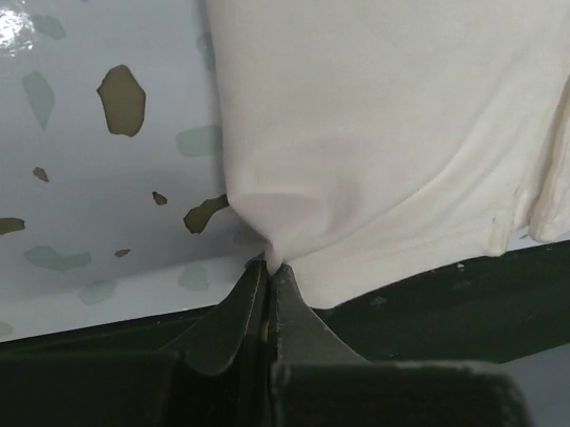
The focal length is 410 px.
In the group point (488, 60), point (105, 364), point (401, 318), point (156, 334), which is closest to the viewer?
point (105, 364)

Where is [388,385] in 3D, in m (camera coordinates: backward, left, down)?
(-0.033, -0.008, 0.014)

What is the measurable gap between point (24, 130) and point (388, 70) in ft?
0.360

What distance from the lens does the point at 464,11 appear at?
129mm

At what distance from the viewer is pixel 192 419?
45 mm

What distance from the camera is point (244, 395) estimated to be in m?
0.061

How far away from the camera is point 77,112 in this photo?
111mm

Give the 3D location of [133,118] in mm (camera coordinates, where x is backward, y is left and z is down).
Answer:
(-117, 43, -27)

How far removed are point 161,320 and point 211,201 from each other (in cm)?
6.0

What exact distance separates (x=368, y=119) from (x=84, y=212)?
0.323ft

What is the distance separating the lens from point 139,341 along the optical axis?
6.66 inches

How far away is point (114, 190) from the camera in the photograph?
0.129 metres

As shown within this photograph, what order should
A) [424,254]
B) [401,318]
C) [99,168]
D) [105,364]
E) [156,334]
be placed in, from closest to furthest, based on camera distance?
[105,364], [99,168], [156,334], [424,254], [401,318]

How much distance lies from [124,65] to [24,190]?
0.048 metres

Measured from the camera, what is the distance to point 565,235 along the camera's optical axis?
0.768ft

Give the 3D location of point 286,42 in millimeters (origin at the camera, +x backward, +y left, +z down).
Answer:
(-117, 0, -49)

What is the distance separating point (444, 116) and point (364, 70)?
0.041m

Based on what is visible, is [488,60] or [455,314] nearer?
[488,60]

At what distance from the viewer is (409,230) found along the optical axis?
17.6 cm

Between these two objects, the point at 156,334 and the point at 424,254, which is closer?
the point at 156,334

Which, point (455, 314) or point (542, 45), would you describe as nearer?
point (542, 45)

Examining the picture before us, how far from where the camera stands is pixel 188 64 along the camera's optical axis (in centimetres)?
11.3
